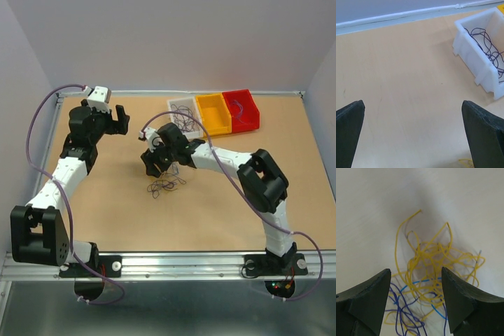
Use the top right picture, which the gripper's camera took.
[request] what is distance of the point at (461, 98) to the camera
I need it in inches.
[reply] 16.0 in
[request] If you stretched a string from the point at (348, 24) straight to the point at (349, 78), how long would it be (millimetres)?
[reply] 163 mm
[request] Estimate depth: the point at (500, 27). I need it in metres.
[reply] 0.432 m
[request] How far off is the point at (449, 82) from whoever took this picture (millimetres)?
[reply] 421 mm
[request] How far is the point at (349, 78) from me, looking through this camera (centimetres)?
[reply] 40.7 cm
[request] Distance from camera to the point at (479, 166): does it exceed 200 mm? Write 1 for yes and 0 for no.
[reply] 0
